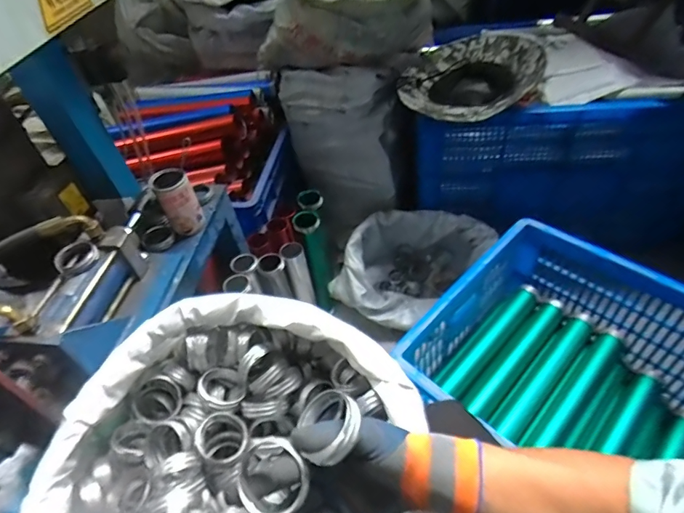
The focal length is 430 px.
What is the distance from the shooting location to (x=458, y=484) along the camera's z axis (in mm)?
360

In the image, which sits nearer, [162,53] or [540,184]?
[540,184]

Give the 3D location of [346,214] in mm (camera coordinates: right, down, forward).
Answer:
(13, -124, 1280)

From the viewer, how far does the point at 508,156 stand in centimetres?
105.0

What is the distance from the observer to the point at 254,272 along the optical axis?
923mm

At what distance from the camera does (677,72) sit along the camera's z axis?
2.863 ft

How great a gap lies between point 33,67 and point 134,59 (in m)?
0.908

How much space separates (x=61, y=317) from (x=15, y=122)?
0.362 m

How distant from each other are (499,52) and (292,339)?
2.761 ft

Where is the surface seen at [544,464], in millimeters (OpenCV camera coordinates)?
(172, 177, 368)

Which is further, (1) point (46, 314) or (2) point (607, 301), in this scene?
(2) point (607, 301)

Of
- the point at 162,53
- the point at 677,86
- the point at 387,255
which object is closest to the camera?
the point at 677,86

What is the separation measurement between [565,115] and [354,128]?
0.495 m

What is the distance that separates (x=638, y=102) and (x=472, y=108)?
0.992 ft

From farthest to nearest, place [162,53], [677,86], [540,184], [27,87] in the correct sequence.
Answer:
[162,53]
[540,184]
[677,86]
[27,87]

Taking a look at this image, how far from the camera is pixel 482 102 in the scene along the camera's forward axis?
3.095ft

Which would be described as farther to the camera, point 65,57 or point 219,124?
point 219,124

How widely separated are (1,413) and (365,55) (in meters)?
0.965

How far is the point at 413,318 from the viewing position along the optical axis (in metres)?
1.102

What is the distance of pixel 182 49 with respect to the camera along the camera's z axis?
144.4 centimetres

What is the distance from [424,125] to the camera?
104.1 centimetres

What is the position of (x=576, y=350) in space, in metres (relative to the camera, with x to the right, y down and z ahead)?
(0.461, 0.185, 0.850)

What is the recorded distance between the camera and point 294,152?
121.7cm
